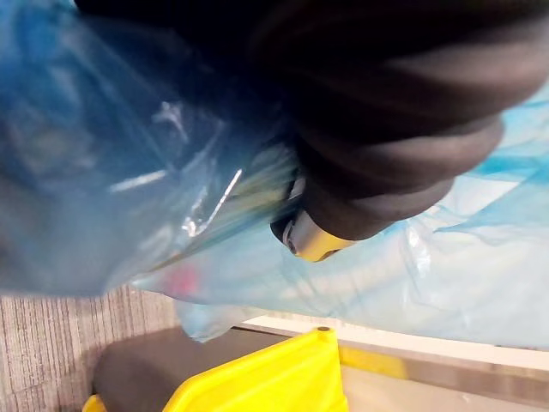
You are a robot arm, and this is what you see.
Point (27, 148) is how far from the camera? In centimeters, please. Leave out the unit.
6.3
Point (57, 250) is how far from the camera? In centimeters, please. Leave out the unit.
7.8
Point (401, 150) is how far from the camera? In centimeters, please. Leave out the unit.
6.0
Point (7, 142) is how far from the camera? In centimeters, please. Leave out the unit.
6.0
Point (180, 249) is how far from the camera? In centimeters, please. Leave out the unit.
10.2
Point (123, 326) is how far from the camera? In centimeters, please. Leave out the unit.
54.2
